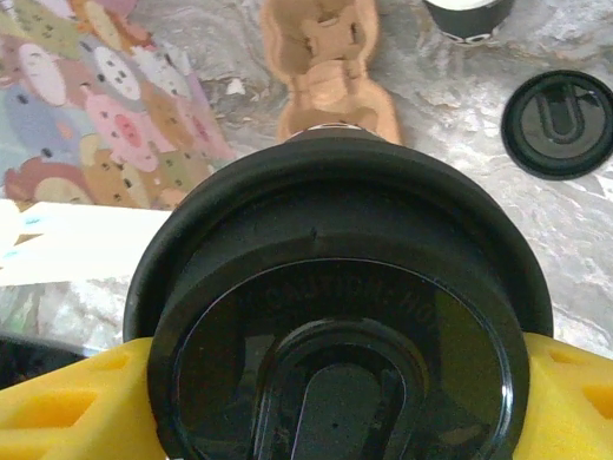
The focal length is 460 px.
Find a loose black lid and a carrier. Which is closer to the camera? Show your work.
Loose black lid: at (561, 124), depth ≈ 35.6 cm
Carrier: at (324, 35), depth ≈ 44.0 cm
Compare the depths: 35.6 < 44.0
Closer to the camera: loose black lid
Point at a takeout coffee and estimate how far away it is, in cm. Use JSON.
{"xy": [342, 319], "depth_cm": 7.4}
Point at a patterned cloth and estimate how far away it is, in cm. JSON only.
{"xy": [59, 83], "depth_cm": 28.5}
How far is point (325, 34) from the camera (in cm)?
43.9
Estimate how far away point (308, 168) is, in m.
0.080
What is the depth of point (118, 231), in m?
0.307
